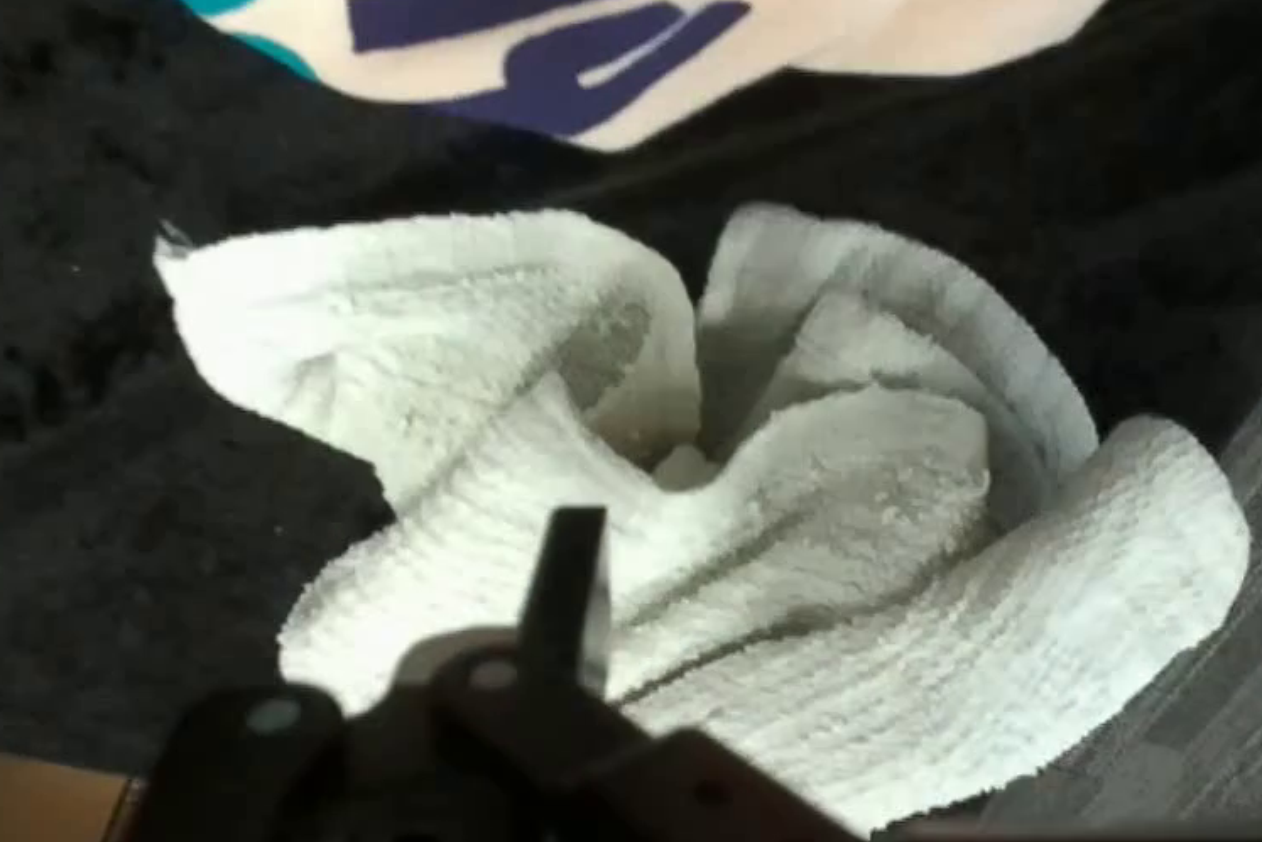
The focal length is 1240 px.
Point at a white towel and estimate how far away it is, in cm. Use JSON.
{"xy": [776, 526], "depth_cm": 21.6}
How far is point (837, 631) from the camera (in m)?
0.202
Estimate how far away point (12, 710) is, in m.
0.287
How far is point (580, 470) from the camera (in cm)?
21.2
